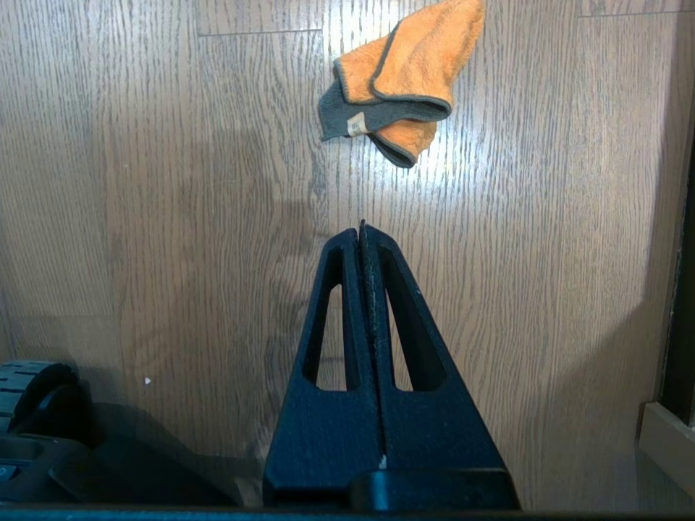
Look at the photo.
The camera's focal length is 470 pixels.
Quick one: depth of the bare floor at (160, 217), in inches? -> about 19.8 inches
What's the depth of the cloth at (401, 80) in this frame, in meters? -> about 0.435 meters
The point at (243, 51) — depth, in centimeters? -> about 47.1 centimeters
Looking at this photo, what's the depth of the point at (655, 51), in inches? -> about 19.3 inches
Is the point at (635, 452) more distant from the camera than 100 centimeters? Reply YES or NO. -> NO
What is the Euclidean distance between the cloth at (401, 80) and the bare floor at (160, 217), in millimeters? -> about 291 millimeters
